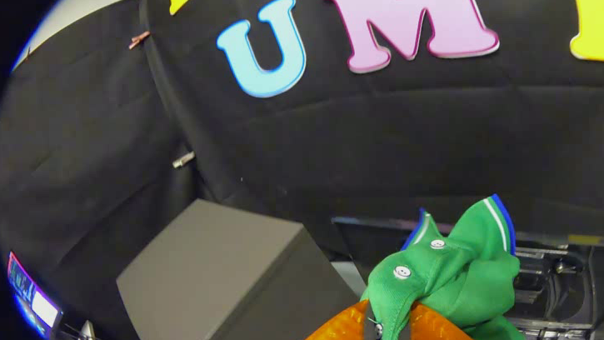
In camera coordinates, the point at column 262, row 133 has a depth of 1.034 m.
The actual distance between the point at column 433, row 191 and the point at column 279, row 235 is close to 0.554 m.
The estimated depth of the point at column 433, row 191 from the camera is 0.734 m.
